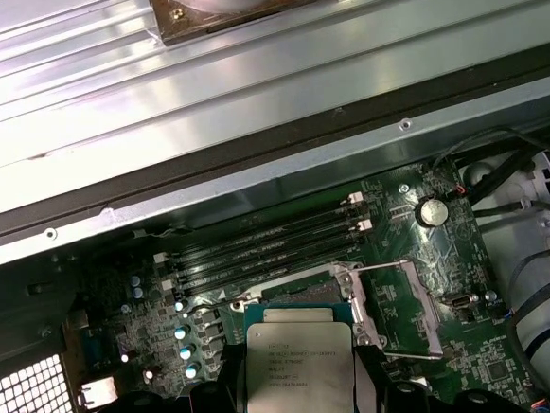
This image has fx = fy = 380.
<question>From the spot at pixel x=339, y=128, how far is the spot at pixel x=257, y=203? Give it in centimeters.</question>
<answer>12.6cm</answer>
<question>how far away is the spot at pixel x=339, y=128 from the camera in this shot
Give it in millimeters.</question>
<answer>138mm</answer>
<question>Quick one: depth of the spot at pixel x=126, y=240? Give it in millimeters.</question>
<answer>240mm</answer>
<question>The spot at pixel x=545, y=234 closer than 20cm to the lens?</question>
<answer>no</answer>
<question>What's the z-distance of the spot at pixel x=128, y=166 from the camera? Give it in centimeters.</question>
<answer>31.1cm</answer>
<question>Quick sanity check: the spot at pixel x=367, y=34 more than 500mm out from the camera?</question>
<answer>no</answer>
